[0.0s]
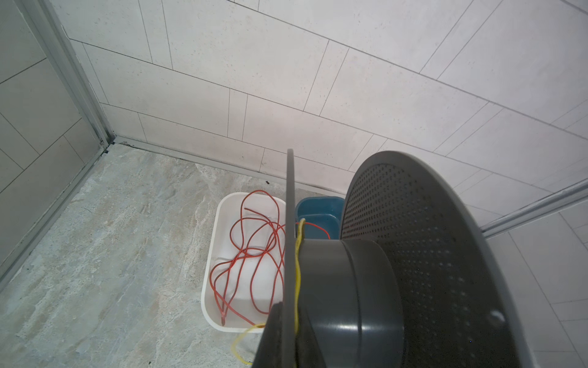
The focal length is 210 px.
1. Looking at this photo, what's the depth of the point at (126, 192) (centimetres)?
45.0 centimetres from the camera.
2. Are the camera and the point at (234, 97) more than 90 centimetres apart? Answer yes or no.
No
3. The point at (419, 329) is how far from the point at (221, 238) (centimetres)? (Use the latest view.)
Roughly 39.1 centimetres in a straight line.
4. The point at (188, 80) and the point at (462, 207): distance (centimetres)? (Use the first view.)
~48.3 centimetres
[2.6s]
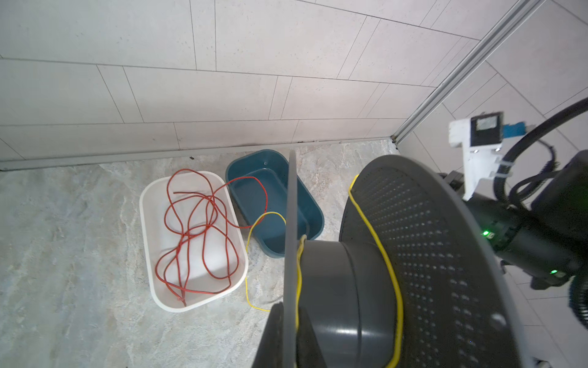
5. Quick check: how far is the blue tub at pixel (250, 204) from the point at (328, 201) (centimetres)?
approx 22.3 centimetres
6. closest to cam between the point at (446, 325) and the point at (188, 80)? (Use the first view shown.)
I'd say the point at (446, 325).
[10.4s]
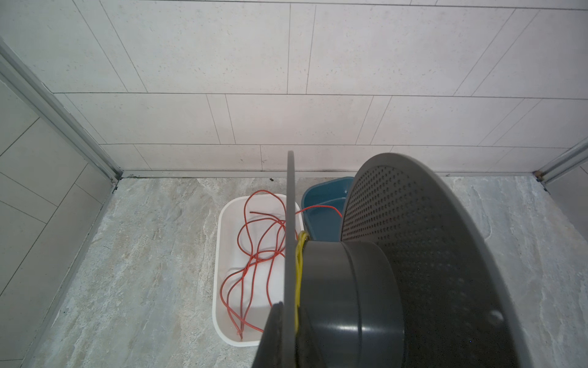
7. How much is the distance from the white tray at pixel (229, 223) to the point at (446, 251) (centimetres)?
About 38.7 centimetres apart.
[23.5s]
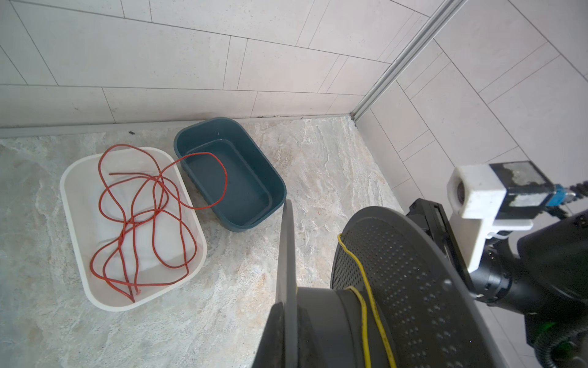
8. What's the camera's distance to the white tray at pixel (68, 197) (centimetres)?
Around 31.3 centimetres.
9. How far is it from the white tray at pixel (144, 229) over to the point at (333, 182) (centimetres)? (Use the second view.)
Around 48.5 centimetres, point to point.
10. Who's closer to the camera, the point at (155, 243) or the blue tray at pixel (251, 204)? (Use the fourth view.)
Pretty sure it's the point at (155, 243).
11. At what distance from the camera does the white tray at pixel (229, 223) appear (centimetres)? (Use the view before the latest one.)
42.3 centimetres from the camera.
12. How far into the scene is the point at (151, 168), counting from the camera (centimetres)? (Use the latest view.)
It's about 40.9 centimetres away.
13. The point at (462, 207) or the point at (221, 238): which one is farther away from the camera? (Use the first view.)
The point at (221, 238) is the more distant one.
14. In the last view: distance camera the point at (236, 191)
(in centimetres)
Looks like 48.8 centimetres.
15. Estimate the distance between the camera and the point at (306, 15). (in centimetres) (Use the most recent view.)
The depth is 43.5 centimetres.
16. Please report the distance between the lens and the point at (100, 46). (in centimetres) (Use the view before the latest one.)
Approximately 33.5 centimetres.
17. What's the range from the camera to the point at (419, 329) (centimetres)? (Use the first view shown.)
Somewhere near 9.9 centimetres.
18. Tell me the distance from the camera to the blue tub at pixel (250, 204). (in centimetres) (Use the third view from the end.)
It's roughly 51.4 centimetres from the lens.
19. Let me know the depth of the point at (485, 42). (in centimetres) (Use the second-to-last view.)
The point at (485, 42) sits about 33.8 centimetres away.
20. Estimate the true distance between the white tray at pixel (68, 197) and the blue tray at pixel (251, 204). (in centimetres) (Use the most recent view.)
My estimate is 30.8 centimetres.
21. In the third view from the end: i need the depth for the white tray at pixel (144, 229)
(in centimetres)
Maybe 36.9 centimetres.
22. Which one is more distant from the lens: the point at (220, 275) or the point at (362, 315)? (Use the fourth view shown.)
The point at (220, 275) sits farther back.
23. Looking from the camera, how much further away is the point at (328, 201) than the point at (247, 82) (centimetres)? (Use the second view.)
Roughly 12.7 centimetres.
